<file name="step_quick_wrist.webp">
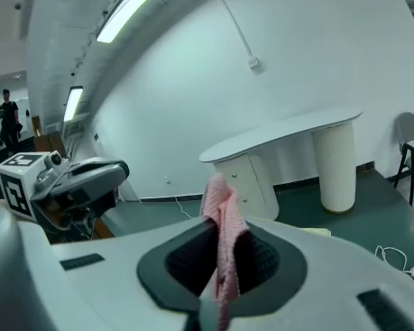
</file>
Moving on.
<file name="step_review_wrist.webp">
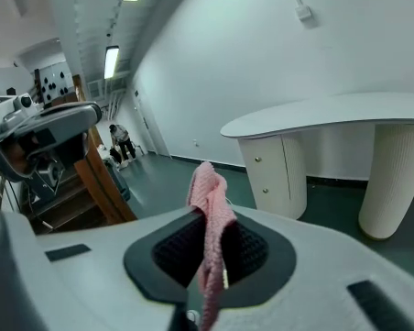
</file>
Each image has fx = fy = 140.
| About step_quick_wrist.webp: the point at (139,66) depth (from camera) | 1.5 metres. |
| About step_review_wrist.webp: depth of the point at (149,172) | 3.0 metres. |
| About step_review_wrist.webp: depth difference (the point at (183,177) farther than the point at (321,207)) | 1.3 metres. |
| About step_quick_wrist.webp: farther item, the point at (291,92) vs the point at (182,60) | The point at (182,60). |
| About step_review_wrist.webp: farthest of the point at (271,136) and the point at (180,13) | The point at (180,13). |
